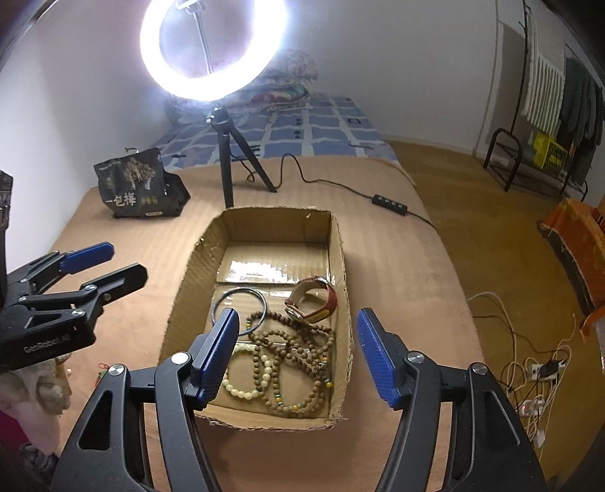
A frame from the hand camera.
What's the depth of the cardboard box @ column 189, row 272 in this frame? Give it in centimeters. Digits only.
25.2

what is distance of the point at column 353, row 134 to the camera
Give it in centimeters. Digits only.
72.3

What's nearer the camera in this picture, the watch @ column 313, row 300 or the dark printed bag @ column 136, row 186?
watch

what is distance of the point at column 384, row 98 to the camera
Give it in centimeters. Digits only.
125.8

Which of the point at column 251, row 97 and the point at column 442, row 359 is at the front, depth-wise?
point at column 442, row 359

